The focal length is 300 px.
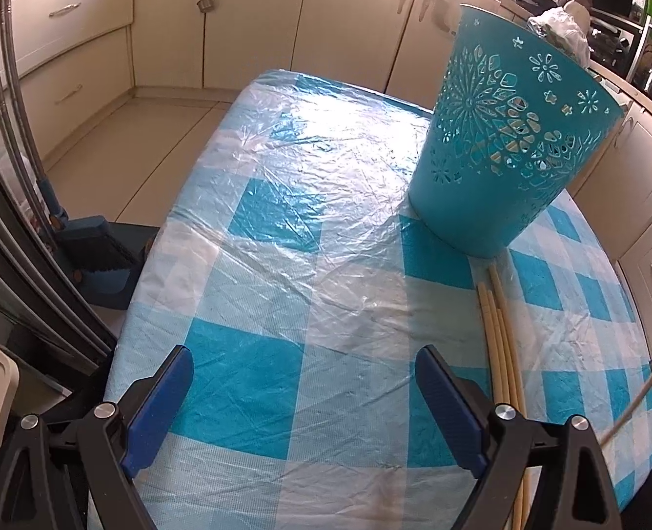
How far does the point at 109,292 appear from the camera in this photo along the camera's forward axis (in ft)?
1.574

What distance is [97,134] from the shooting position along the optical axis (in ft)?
2.835

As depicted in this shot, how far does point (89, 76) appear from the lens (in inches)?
27.08

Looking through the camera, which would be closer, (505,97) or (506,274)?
(505,97)

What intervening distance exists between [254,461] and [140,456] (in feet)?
0.187

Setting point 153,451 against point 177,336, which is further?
point 177,336

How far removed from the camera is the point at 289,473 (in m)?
0.102

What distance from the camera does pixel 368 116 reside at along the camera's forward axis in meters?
0.307

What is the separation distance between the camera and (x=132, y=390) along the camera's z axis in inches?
2.90

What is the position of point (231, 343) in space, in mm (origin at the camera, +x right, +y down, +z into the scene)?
(-44, 37, 132)

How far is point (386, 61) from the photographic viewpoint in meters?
0.904

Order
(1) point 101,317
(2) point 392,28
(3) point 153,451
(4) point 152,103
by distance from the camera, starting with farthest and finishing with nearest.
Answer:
(4) point 152,103, (2) point 392,28, (1) point 101,317, (3) point 153,451

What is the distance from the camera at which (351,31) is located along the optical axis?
0.828 meters

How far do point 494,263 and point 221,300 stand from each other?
202mm

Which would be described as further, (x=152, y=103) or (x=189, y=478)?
(x=152, y=103)

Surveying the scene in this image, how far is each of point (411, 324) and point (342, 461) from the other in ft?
0.277

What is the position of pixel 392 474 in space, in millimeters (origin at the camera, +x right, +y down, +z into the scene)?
(32, 95, 110)

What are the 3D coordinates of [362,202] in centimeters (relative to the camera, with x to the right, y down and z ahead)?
(2.7, -4.6, 21.6)

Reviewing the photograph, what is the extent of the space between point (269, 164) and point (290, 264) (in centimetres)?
9.4

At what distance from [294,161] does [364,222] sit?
0.077 m

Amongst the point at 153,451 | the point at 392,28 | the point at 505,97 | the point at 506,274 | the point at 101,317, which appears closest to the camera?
the point at 153,451

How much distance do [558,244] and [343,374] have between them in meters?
0.293

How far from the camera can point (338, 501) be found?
98 millimetres
